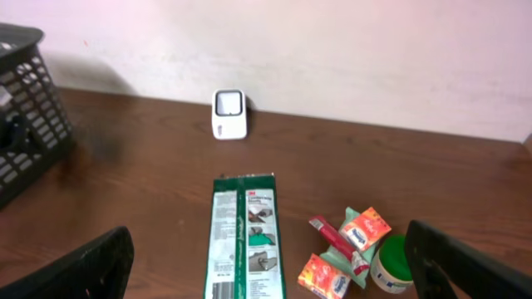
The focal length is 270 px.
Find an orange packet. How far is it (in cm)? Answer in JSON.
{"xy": [362, 232], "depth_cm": 47.9}
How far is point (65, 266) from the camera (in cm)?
6.5
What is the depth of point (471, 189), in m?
0.613
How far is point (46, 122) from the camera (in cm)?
61.2
